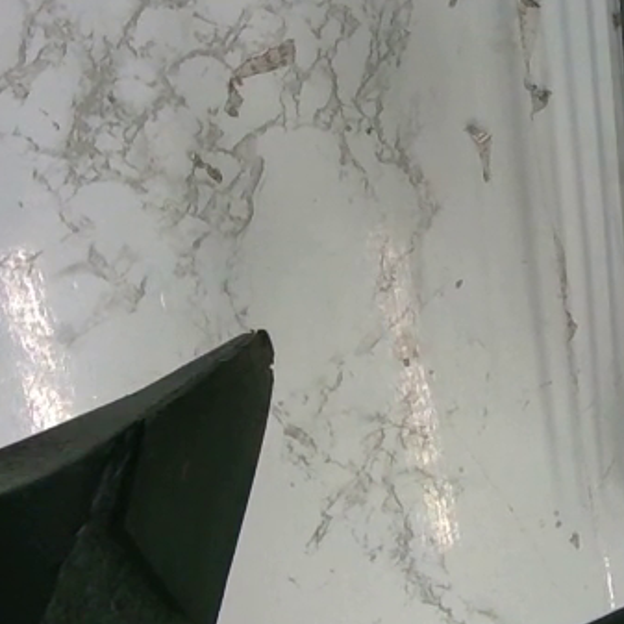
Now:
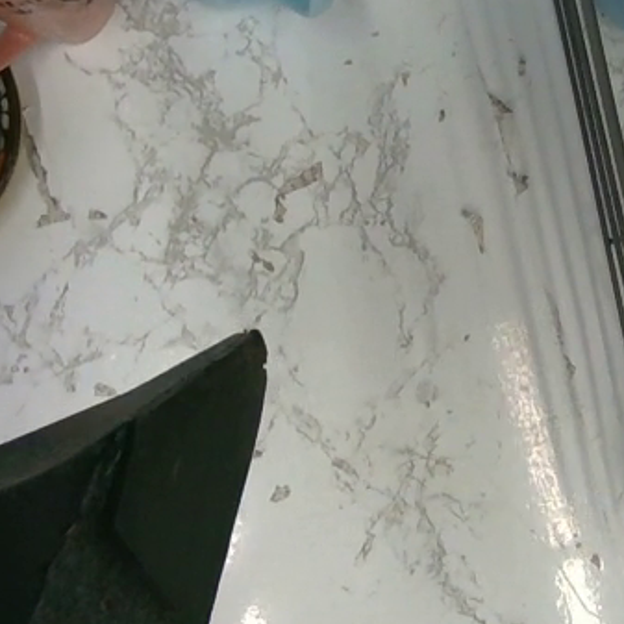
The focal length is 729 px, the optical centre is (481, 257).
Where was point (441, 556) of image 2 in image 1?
[408, 539]
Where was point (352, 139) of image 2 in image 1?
[337, 14]
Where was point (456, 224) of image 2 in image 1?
[459, 142]
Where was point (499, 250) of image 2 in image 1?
[506, 180]
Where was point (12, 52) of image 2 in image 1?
out of view
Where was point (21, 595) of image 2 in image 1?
on the gripper
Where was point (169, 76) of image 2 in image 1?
out of view
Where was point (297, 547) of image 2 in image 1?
hidden
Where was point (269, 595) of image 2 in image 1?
hidden
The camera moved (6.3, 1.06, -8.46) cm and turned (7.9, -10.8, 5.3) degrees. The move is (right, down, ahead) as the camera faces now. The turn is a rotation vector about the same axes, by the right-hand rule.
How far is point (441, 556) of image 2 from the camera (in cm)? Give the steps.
Same point in image 1: (408, 539)
Lens distortion: small
With the camera's turn undone = (408, 539) rotated by (-7.9, 10.8, -5.3) degrees = (579, 662)
Disparity in x = 579 − 441 = 138 px
Pixels from centre = 579 − 481 = 98 px
Depth = (focal length × move right − pixels from centre × move ahead) / disparity = (729 × 6.3 − 98 × (-8.46)) / 138 = (4592.7 − (-829.08)) / 138 = 5421.78 / 138 = 39.3 cm
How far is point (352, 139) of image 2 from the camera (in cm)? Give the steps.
Same point in image 1: (337, 14)
Lens distortion: small
With the camera's turn undone = (337, 14) rotated by (-7.9, 10.8, -5.3) degrees = (463, 133)
Disparity in x = 463 − 352 = 111 px
Pixels from centre = 463 − 481 = -18 px
Depth = (focal length × move right − pixels from centre × move ahead) / disparity = (729 × 6.3 − (-18) × (-8.46)) / 111 = (4592.7 − 152.28) / 111 = 4440.42 / 111 = 40.0 cm
